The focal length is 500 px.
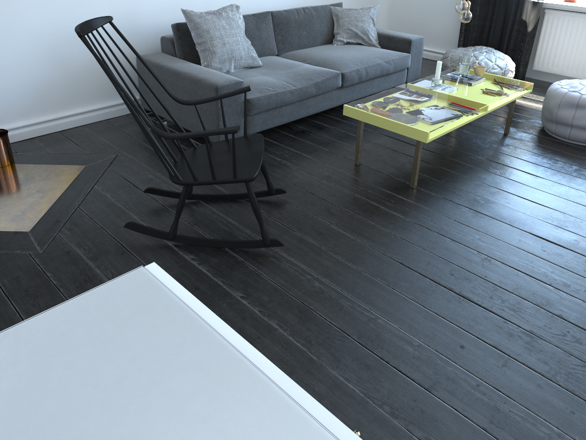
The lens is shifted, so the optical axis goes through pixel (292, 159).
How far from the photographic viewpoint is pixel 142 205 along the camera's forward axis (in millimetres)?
2750

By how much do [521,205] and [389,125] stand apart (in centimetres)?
86

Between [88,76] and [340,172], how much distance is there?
201 centimetres

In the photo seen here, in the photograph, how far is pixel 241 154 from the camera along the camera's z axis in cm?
246

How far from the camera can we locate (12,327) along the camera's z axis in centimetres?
927

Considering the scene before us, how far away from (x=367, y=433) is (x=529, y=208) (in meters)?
1.76

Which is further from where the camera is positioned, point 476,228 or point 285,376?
point 476,228

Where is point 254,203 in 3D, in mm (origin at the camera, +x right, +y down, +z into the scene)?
(-176, 200, 2299)

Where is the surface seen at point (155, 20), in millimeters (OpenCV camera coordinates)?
(-1078, -1091, 3946)

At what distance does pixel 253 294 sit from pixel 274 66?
2253mm

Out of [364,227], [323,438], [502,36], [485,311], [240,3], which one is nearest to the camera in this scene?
[485,311]

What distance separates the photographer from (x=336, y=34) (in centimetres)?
472

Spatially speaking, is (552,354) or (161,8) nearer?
(552,354)

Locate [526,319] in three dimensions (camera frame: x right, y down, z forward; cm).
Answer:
(93, 64, 201)

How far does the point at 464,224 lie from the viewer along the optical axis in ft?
8.66

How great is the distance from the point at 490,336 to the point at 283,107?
215 cm

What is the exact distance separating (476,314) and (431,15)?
4371mm

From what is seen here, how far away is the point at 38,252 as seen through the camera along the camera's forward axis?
92.2 inches

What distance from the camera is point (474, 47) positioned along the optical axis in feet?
15.8

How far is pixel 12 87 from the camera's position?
337 centimetres

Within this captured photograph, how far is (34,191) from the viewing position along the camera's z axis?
2.86 metres

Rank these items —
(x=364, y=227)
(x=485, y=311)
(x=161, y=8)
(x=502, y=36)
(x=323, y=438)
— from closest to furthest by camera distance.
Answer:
(x=485, y=311) < (x=364, y=227) < (x=161, y=8) < (x=502, y=36) < (x=323, y=438)
